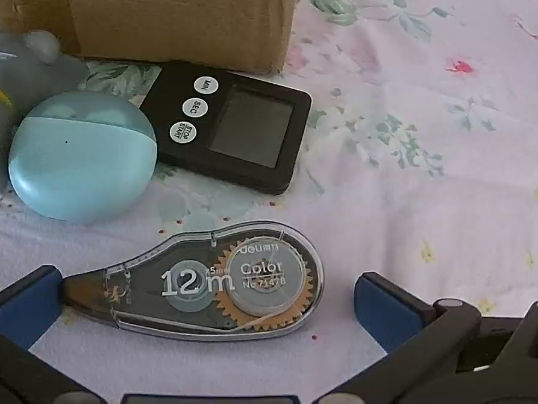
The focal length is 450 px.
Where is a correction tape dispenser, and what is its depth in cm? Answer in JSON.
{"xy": [220, 282], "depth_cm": 14.2}
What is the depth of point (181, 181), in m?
0.175
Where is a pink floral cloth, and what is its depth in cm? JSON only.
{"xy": [435, 94], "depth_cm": 20.8}
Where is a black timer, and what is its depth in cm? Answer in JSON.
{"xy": [232, 134], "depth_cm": 17.9}
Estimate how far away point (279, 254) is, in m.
0.146
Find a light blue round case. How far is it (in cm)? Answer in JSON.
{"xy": [80, 163], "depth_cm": 15.1}
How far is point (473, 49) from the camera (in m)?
0.233
